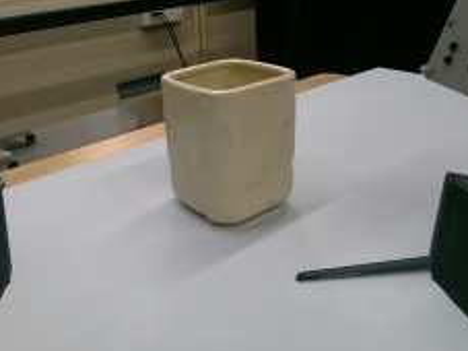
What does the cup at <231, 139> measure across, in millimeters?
About 95 millimeters.
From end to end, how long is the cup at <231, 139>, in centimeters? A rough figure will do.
About 14 centimeters.
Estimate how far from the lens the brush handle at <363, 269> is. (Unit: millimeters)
About 281 millimeters.
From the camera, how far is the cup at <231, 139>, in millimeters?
About 306 millimeters.
